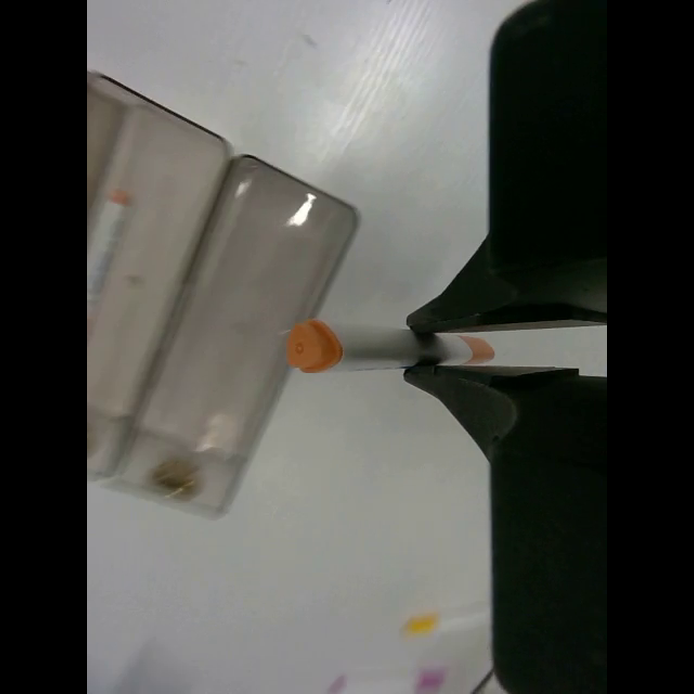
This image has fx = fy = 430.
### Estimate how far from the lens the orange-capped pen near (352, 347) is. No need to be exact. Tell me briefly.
Close to 110 mm.

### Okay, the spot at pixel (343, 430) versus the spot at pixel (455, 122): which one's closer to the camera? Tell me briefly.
The spot at pixel (455, 122) is closest.

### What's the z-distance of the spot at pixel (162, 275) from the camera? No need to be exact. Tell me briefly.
About 299 mm from the camera.

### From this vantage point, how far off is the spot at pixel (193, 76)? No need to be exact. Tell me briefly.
Maybe 266 mm.

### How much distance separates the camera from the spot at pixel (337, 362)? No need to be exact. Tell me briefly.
Looks like 107 mm.

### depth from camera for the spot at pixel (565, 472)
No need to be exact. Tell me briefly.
Somewhere near 35 mm.

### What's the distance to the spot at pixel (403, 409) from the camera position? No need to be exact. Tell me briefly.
Looks like 361 mm.

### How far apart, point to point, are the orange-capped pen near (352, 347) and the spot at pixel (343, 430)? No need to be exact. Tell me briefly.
That's roughly 261 mm.

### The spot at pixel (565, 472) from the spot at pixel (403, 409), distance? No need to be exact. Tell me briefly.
~330 mm

